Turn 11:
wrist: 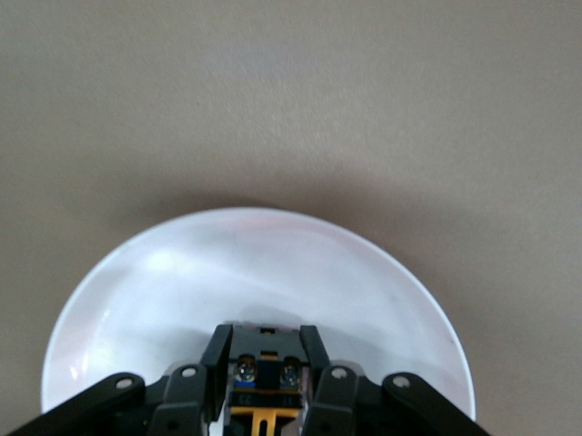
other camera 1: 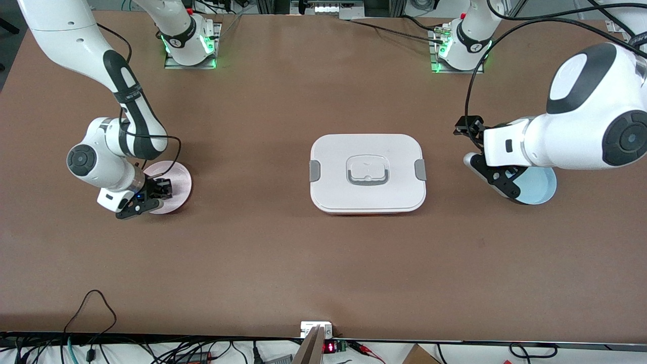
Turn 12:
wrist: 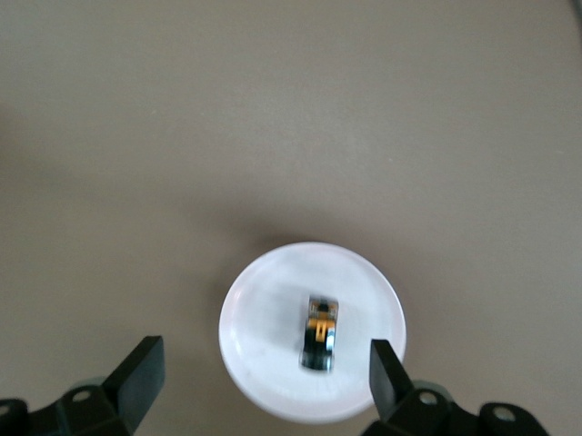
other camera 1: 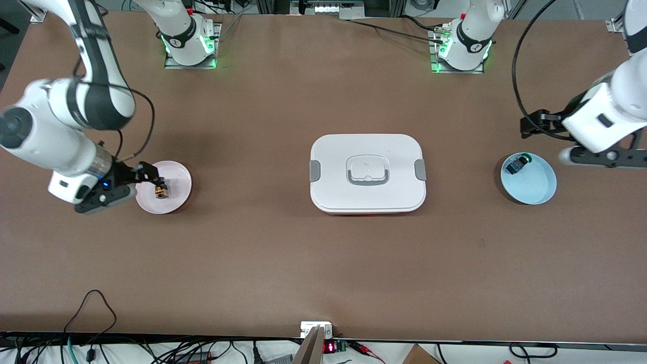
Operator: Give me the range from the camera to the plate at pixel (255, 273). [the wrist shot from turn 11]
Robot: Roughly 5.7in.
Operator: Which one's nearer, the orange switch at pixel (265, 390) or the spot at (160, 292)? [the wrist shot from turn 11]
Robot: The orange switch at pixel (265, 390).
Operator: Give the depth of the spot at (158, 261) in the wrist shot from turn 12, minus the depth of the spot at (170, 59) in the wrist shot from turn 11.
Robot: 8.7in.
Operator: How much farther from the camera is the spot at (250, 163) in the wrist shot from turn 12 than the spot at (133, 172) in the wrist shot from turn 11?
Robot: 7.8in.
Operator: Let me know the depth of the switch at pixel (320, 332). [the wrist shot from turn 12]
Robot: Roughly 13.0in.
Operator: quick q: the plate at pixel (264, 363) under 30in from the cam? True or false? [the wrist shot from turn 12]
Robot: True.
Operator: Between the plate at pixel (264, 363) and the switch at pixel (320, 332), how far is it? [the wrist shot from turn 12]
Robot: Roughly 3.1in.
